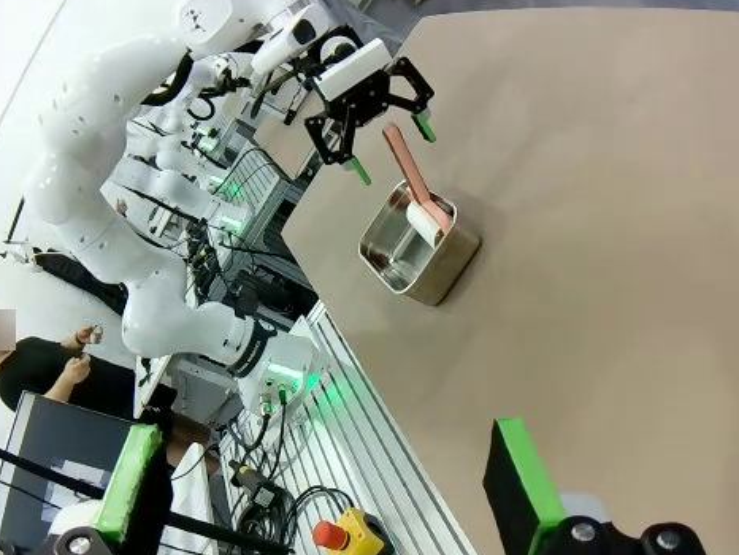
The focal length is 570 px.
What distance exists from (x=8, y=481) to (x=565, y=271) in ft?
3.75

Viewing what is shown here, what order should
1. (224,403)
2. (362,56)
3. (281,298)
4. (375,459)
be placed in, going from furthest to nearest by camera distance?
(281,298), (224,403), (375,459), (362,56)

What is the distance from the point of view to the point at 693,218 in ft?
1.47

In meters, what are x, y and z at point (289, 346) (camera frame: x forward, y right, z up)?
(1.167, -0.164, -0.141)

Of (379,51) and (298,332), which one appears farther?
(298,332)

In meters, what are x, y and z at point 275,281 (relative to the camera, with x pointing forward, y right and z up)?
(2.714, -0.448, -0.018)

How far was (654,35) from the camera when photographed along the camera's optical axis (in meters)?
0.58

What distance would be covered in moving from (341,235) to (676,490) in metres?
0.75

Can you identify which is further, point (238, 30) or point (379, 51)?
point (238, 30)

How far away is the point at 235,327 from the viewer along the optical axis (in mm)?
1110

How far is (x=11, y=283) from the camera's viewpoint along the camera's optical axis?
13.271 ft

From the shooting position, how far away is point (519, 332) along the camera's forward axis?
566 mm

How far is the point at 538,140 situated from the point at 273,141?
2.11m

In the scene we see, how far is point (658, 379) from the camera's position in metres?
0.41

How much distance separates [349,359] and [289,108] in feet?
5.98

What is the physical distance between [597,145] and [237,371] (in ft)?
2.72

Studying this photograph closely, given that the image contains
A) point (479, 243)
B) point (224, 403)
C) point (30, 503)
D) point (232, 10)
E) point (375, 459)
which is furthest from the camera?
point (224, 403)

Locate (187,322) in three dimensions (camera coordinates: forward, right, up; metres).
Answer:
(1.037, -0.338, -0.084)

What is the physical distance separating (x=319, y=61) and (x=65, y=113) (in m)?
0.35

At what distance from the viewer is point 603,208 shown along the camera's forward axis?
54.5cm

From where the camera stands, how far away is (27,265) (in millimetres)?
4387

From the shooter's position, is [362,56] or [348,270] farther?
[348,270]

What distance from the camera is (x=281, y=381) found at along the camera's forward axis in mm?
1139
